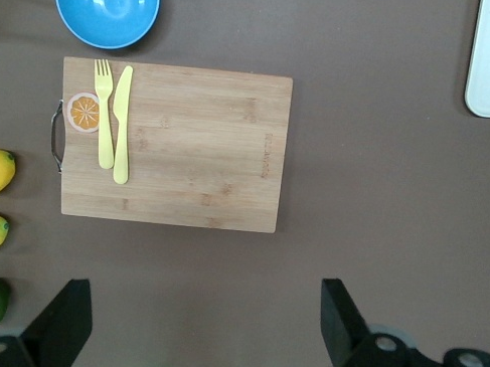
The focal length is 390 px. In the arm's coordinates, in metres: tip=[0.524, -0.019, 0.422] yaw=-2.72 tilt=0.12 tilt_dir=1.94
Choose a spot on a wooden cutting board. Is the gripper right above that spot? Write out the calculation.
Wooden cutting board: at (206, 130)
Spot straight below the gripper: (226, 124)
Gap right in the picture ≈ -0.029 m
Gap up in the picture ≈ -0.008 m
Picture right, in the arm's axes = (cos(yaw), sin(yaw)) = (cos(-2.72), sin(-2.72)) = (-0.912, -0.409)
Picture up, in the arm's axes = (-sin(yaw), cos(yaw)) = (0.409, -0.912)
Move = gap right * picture right + gap up * picture up = -0.029 * (-0.912, -0.409) + (-0.008) * (0.409, -0.912) = (0.023, 0.019) m
Goal = tip + move = (0.524, -0.019) + (0.023, 0.019) = (0.547, 0.000) m
Distance to move = sqrt(0.023^2 + 0.019^2) = 0.030 m
Lined up (within 0.02 m)? 0.030 >= 0.02, so no
